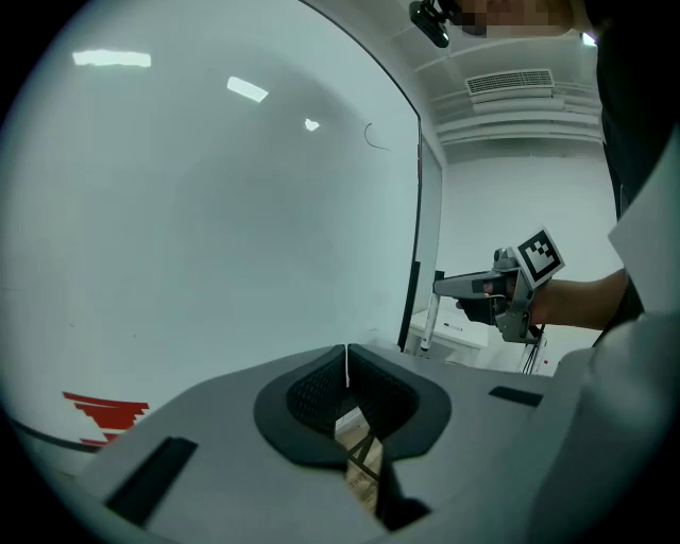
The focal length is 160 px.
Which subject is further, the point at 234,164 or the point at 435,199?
the point at 435,199

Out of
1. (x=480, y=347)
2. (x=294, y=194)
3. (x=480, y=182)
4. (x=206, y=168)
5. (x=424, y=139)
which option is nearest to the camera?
(x=206, y=168)

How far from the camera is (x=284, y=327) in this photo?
201mm

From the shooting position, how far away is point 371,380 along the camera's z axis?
7.9 centimetres

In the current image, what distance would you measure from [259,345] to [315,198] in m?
0.209

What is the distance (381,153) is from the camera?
30.6cm

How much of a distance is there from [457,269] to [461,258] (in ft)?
0.398

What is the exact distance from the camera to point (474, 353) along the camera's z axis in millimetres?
765

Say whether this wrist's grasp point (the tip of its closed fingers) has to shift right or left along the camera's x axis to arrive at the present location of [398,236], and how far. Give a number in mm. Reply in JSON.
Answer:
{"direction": "right", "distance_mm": 136}

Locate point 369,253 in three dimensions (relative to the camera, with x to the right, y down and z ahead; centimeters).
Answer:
(5.3, -3.3, 31.0)

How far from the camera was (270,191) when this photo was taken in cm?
16.7

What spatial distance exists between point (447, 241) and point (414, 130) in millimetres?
1441

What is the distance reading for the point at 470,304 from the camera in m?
0.227

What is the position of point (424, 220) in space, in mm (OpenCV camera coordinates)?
(692, -419, 1231)

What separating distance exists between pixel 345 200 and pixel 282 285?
167 millimetres

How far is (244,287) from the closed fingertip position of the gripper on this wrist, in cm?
13.2

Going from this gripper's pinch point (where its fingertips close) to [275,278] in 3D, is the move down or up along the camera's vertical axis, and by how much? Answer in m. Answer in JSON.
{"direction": "up", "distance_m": 0.043}

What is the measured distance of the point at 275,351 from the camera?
0.636 feet

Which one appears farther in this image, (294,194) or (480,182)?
(480,182)

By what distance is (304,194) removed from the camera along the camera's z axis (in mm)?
198

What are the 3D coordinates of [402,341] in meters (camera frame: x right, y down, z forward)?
(0.196, 0.235, 0.482)

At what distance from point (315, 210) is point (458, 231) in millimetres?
1846

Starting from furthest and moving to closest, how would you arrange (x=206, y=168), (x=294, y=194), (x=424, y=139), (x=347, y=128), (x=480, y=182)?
(x=480, y=182)
(x=424, y=139)
(x=347, y=128)
(x=294, y=194)
(x=206, y=168)

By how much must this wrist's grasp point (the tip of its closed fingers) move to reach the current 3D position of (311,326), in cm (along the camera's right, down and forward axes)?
(-5.4, 3.2, 12.2)

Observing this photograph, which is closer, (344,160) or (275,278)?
(275,278)

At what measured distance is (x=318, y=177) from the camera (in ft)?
0.684

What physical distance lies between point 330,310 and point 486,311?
0.260 metres
